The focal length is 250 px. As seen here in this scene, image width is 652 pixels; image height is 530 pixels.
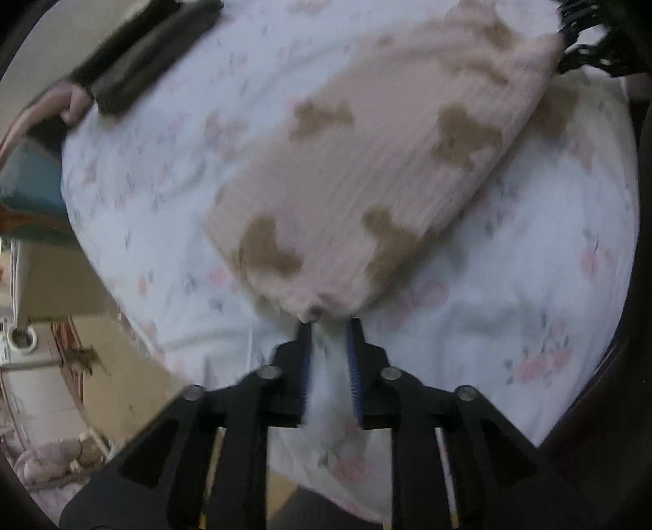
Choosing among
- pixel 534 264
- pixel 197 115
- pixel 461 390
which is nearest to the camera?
pixel 461 390

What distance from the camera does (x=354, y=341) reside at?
99 mm

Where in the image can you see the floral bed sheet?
(549, 306)

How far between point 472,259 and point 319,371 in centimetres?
11.2

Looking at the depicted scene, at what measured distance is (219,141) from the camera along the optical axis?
0.632 ft

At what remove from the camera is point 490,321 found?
0.112m

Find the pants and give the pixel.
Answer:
(366, 162)

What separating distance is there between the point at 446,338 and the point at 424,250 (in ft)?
0.167

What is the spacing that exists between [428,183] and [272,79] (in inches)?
7.35

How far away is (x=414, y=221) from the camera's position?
115mm

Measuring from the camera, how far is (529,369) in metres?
0.097

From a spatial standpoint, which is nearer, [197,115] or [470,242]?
[470,242]

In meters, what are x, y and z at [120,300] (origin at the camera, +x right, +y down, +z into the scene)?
(-0.226, 0.042, 0.205)

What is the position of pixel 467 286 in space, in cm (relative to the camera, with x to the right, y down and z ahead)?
(7.7, 1.3, 12.3)

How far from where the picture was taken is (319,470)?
126 millimetres

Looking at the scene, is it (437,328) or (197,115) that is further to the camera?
(197,115)

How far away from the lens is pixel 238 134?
0.189 m

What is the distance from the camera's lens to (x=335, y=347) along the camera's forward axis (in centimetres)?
14.5

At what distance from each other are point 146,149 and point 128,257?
13.4cm
